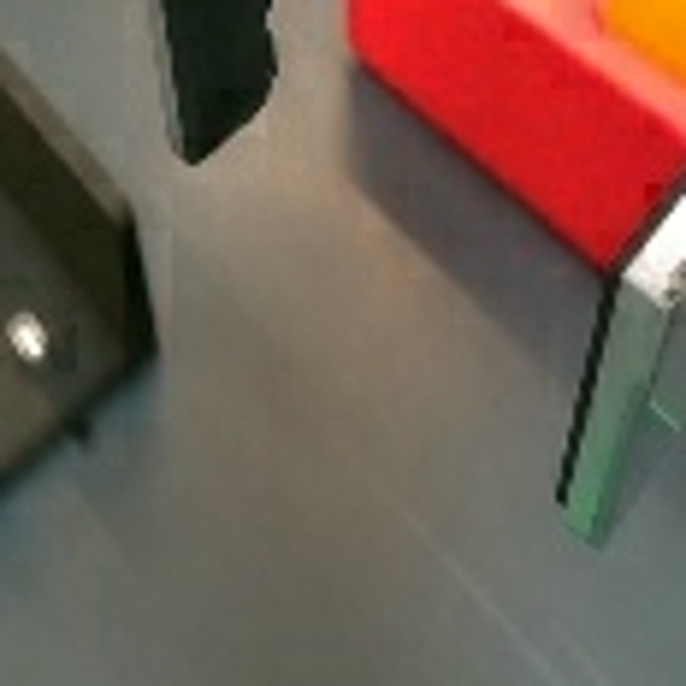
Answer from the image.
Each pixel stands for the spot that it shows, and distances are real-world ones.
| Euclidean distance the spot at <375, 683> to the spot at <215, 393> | 8.7 cm. |
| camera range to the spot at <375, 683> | 23.8 cm. |
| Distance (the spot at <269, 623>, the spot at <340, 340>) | 7.8 cm. |
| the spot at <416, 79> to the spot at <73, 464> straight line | 15.9 cm. |
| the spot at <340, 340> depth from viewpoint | 29.6 cm. |
